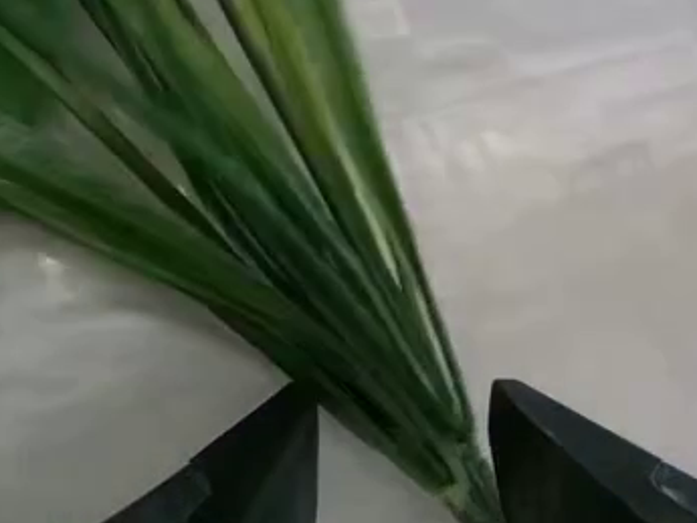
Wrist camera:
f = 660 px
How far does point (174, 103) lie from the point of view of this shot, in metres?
0.113 m from the camera.
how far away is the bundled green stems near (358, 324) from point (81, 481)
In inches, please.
Around 2.1 in, point to point.
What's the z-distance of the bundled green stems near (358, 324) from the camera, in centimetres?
I'd estimate 11.4 cm.
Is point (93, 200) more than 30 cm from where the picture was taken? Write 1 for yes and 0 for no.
0
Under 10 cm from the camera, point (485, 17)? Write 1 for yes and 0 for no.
0
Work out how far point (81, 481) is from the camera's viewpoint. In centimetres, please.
About 10.2 cm from the camera.
